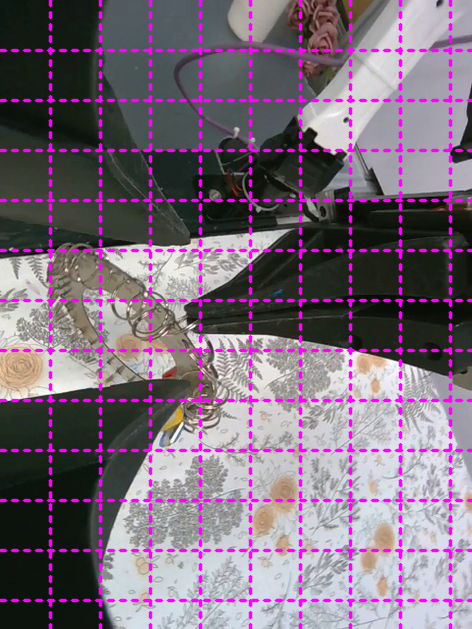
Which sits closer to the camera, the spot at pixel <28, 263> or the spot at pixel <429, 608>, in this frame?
the spot at pixel <28, 263>
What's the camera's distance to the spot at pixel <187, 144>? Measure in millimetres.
540mm
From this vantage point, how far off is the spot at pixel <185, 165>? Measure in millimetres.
527mm
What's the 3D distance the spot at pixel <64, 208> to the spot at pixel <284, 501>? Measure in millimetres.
452mm
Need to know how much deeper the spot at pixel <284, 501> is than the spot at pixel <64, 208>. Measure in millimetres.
362mm
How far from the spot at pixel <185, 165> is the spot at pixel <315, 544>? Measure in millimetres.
514mm
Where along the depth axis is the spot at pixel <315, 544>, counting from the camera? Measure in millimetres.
465mm
